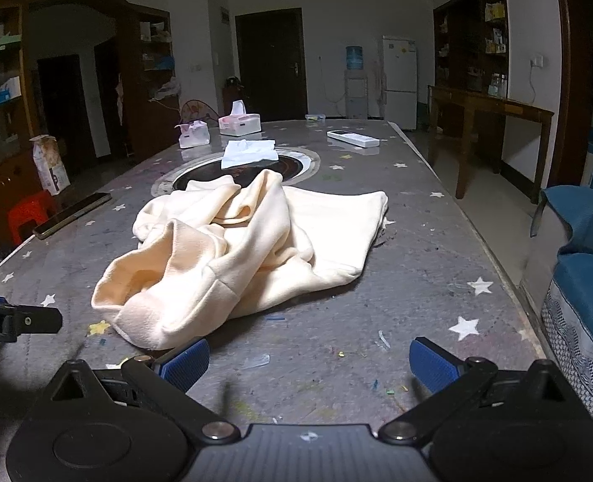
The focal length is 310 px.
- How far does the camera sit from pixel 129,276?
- About 0.21 m
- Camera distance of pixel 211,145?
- About 0.80 m
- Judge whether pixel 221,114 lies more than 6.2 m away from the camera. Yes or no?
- No
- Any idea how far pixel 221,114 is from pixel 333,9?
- About 2.37 m
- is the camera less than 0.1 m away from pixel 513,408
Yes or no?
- Yes
